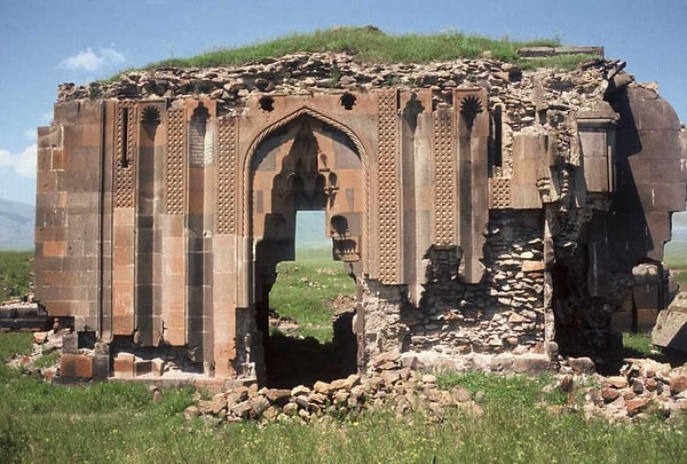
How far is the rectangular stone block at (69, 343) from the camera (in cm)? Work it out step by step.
Opposite edges: (73, 331), (73, 353)
True size ≈ 34.1 cm
Apparent size = 353 − 331 = 22 px
Focal length ≈ 570 px
Depth = focal length × true size ÷ apparent size = 570 × 34.1 ÷ 22 = 883.5 cm
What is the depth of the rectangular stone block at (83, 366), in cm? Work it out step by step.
Opposite edges: (84, 354), (84, 379)
True size ≈ 38.2 cm
Apparent size = 379 − 354 = 25 px
Depth = focal length × true size ÷ apparent size = 570 × 38.2 ÷ 25 = 871.0 cm
